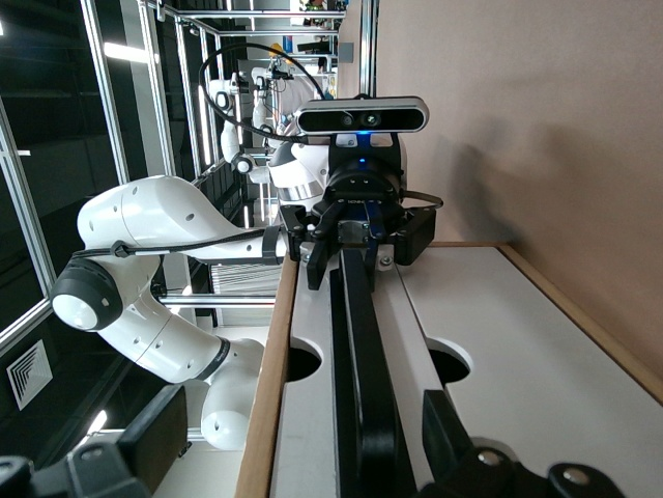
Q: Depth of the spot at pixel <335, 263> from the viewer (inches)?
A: 11.9 in from the camera.
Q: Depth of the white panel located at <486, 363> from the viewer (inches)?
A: 8.4 in from the camera.
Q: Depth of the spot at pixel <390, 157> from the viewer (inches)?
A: 13.4 in from the camera.
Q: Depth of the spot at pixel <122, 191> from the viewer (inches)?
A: 21.3 in from the camera.
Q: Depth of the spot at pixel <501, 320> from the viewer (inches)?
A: 10.0 in from the camera.
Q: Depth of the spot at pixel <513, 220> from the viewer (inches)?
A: 14.2 in from the camera.
